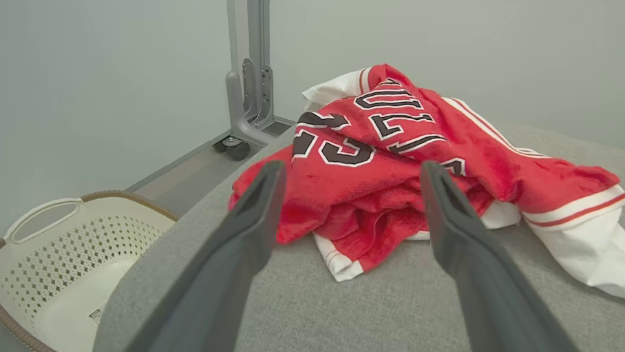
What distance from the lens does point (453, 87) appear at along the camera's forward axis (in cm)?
69.7

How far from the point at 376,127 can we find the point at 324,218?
0.267ft

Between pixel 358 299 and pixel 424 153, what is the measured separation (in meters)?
0.12

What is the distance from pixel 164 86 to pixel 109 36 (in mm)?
139

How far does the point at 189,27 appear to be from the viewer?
2.193 ft

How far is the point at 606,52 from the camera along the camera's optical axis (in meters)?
0.54

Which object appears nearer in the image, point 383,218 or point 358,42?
point 383,218

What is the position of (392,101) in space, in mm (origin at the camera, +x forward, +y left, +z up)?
(283, -69, 64)

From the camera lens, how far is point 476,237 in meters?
0.08

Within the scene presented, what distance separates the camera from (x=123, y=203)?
0.61 meters

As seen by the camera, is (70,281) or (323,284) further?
(70,281)

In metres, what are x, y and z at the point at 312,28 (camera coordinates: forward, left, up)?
(0.764, 0.001, 0.343)

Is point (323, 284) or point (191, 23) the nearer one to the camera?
point (323, 284)

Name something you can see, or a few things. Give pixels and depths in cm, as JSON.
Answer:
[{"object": "garment", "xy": [407, 178], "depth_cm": 24.6}]

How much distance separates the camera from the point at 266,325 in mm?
219

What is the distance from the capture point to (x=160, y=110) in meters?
0.69

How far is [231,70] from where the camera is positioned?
2.669 ft

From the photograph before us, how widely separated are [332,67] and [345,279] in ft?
2.12
